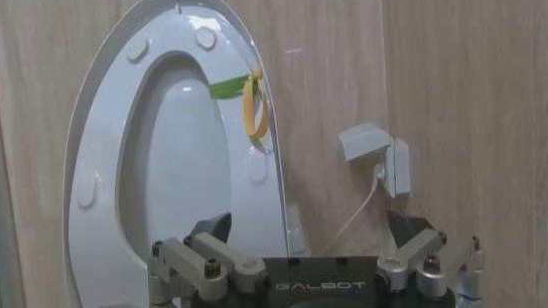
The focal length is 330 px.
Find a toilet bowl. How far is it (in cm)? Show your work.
Location: (164, 158)
Endpoints: (66, 166), (282, 192)
Size in the image = sqrt((282 - 66)^2 + (192 - 166)^2) = 218 px
Actual size: about 37.6 cm
Distance = focal length * actual size / size in the image = 330 * 37.6 / 218 = 56.9 cm
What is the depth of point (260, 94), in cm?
56.0
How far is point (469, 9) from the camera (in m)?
0.517
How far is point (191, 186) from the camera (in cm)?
62.0
